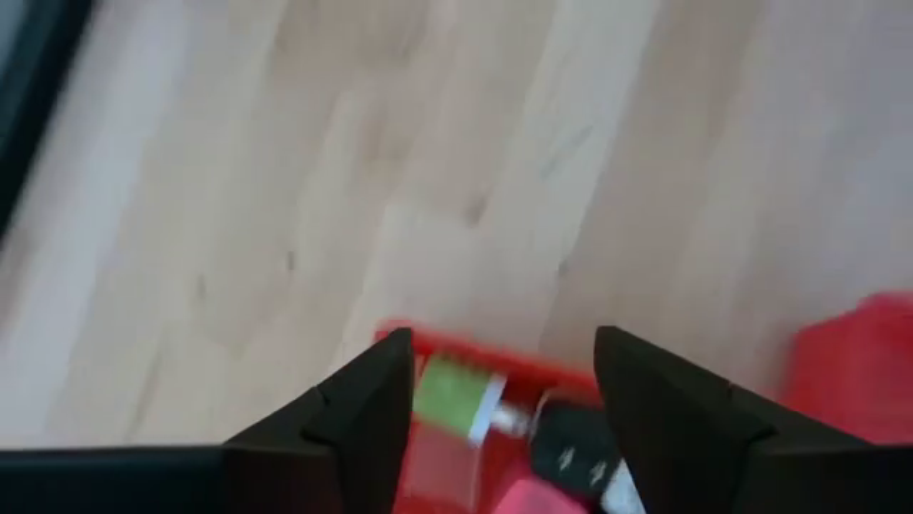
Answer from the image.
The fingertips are 11.4 cm off the work surface.
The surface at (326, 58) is 0.0 cm above the work surface.
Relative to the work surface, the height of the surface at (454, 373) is 3.7 cm.
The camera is 22.5 cm above the work surface.
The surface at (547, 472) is 4.3 cm above the work surface.
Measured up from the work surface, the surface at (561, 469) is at 4.3 cm.
